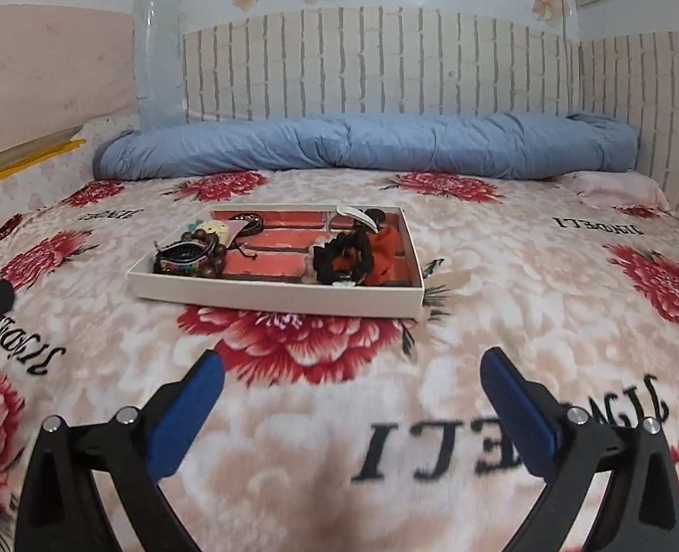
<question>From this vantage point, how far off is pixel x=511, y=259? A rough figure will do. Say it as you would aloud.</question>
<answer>Fifteen inches.</answer>
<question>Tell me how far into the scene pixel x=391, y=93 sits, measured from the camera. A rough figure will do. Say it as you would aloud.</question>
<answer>Forty-three inches.</answer>
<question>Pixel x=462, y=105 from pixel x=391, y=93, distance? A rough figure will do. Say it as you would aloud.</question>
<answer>Twelve inches.</answer>
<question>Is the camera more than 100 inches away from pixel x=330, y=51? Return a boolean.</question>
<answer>False</answer>
